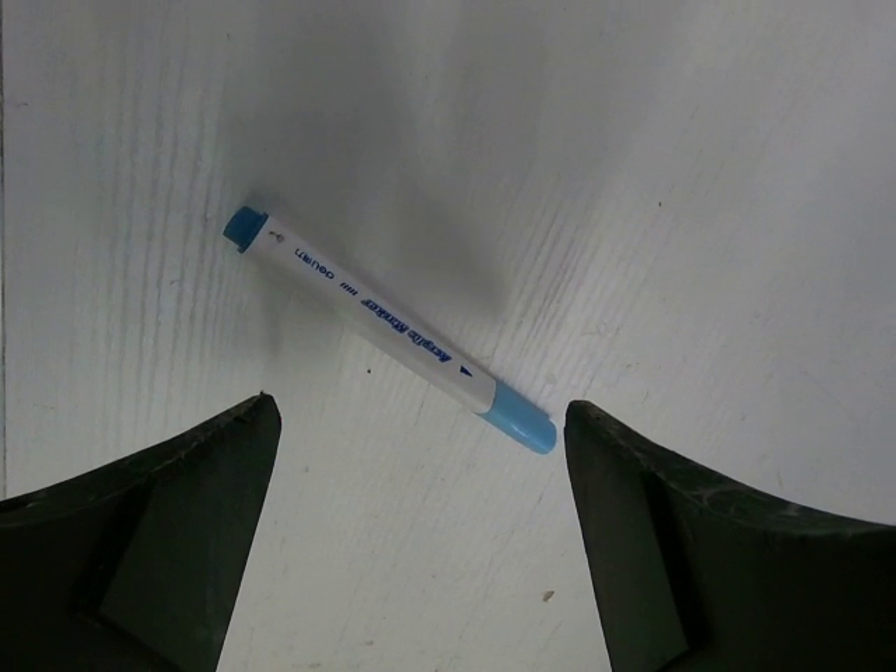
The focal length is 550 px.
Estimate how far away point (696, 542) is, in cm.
7.0
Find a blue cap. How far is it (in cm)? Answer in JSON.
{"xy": [511, 413], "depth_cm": 17.8}
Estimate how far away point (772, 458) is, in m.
0.22
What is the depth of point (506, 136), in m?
0.14
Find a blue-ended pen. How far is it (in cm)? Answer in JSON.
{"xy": [399, 335], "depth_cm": 16.0}
